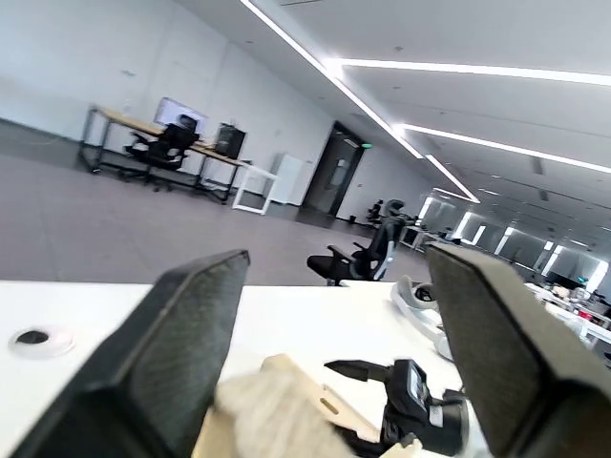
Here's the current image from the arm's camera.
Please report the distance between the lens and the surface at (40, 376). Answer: 12.2 inches
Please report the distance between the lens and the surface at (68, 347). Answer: 14.0 inches
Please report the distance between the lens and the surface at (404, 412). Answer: 12.1 inches
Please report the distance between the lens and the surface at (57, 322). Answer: 14.9 inches
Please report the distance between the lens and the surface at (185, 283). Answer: 2.5 inches
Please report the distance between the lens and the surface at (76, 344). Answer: 14.4 inches
